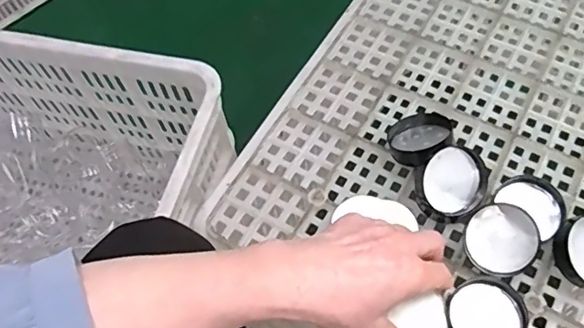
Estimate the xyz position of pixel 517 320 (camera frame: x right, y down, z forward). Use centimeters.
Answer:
(18.8, 13.1, 43.1)

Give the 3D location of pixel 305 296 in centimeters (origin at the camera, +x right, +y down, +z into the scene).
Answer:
(0.9, 8.8, 35.1)

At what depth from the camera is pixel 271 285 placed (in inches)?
13.74

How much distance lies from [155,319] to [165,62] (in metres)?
0.415

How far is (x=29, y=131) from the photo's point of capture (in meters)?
0.891

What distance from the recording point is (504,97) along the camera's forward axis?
0.563m

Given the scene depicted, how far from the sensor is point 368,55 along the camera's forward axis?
24.03 inches

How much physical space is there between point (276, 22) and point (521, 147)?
1.634 m

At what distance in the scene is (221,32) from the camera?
1.945m

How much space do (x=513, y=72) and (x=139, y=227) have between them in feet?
1.397

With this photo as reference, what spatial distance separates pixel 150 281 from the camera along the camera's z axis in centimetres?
35.1

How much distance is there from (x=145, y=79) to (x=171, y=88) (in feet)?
0.113

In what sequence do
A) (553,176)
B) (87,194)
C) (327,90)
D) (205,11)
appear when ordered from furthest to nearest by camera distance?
(205,11) → (87,194) → (327,90) → (553,176)

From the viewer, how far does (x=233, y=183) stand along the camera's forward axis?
539mm

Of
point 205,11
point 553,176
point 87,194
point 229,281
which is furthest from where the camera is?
point 205,11

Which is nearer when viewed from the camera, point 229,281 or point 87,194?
point 229,281

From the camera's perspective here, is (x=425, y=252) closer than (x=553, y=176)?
Yes

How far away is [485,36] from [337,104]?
0.641ft

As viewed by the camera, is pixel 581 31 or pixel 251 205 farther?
pixel 581 31

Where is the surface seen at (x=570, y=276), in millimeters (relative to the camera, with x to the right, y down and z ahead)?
(242, 98, 446)

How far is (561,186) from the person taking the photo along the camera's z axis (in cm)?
50.7

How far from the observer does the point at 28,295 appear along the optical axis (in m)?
0.338

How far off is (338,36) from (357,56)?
35 millimetres
